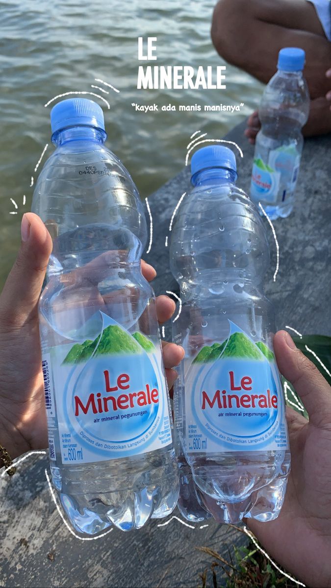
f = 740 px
Looking at this photo, what's the depth of the plastic water bottle at (100,336)? Reply in plain English. Answer: Around 38.2cm.
I'm about to grab the plastic water bottle at (100,336). How wide is it? Reply in plain English. Answer: My estimate is 6.4cm.
Along its longest axis, how long is the plastic water bottle at (100,336)? Reply in plain English. Answer: 23.9cm end to end.
How long is the blue bottle cap at (76,114)? Reply in plain English. Answer: That's around 3.0cm.
What distance separates the bottle label at (110,396) from the plastic water bottle at (100,336)? Reply in plain English. Answer: Around 3.1cm, point to point.
distance camera the bottle label at (110,396)
Reply in plain English. Answer: Estimated at 37.4cm.
